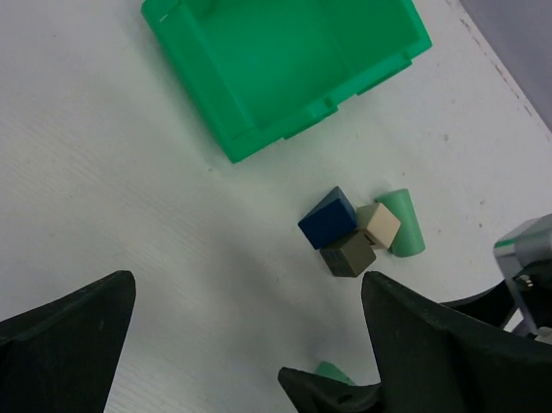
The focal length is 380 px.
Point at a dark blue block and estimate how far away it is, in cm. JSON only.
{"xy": [331, 219], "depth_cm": 30.8}
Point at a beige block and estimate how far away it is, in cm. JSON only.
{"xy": [379, 223], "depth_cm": 31.9}
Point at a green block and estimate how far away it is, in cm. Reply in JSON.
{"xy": [409, 243], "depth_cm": 34.1}
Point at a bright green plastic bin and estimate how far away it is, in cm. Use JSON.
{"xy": [266, 67], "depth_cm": 31.3}
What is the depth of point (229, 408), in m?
0.276
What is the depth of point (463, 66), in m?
0.438
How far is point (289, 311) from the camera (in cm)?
30.6
